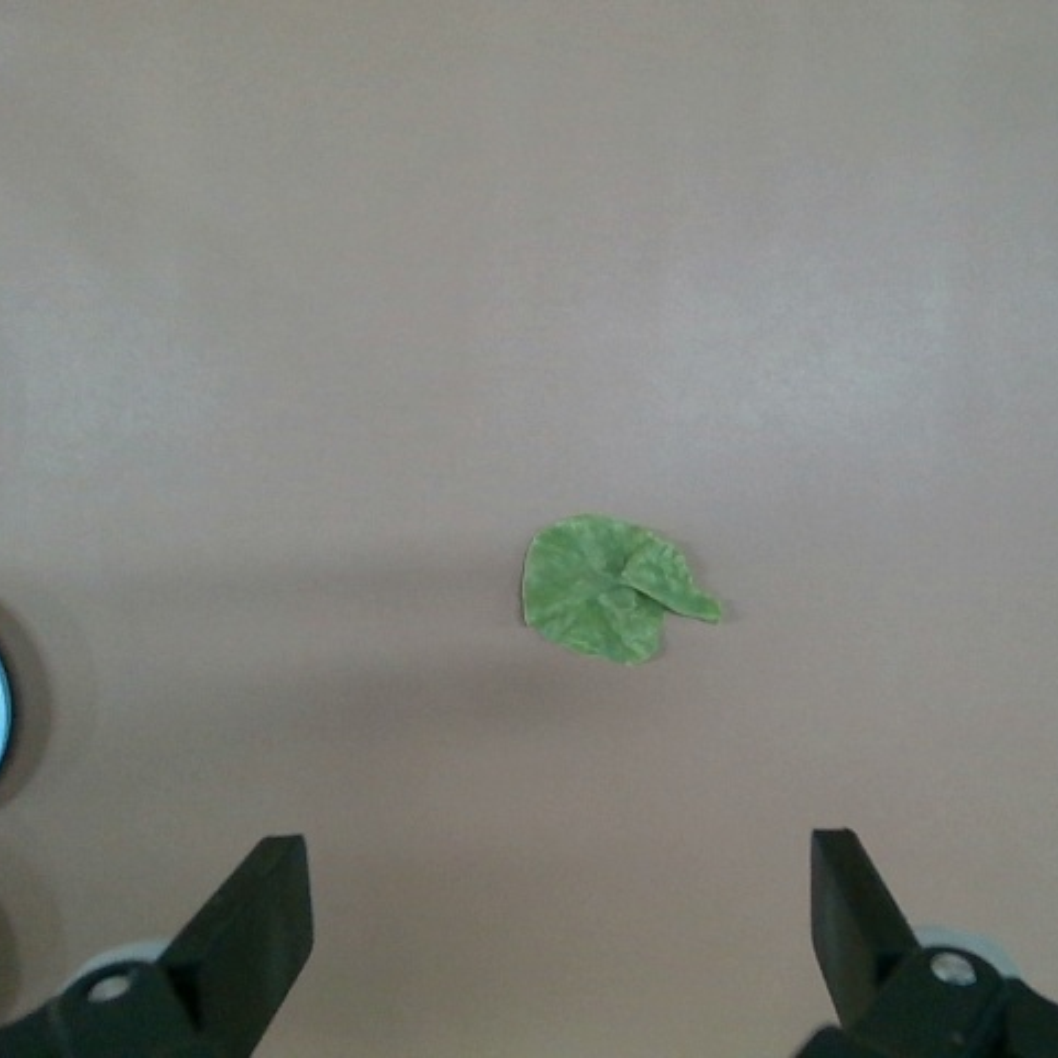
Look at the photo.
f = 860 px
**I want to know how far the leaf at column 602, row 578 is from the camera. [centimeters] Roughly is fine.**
It's roughly 61 cm from the lens.

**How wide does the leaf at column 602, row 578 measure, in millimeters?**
It measures about 96 mm.

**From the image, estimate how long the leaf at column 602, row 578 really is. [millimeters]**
Around 144 mm, longest side.

